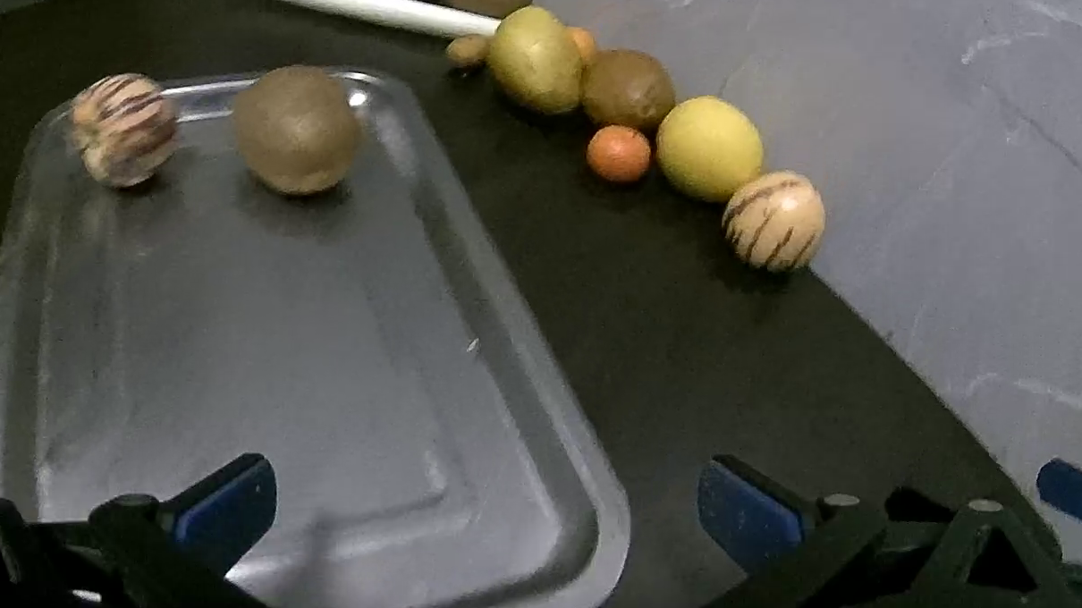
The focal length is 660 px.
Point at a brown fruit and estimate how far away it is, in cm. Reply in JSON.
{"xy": [627, 89], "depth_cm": 34.3}
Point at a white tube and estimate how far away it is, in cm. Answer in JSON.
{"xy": [379, 8], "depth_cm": 41.1}
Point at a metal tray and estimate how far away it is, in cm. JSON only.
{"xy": [354, 335], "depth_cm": 24.8}
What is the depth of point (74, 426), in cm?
19.5
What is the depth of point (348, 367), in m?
0.238
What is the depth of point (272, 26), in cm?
40.1
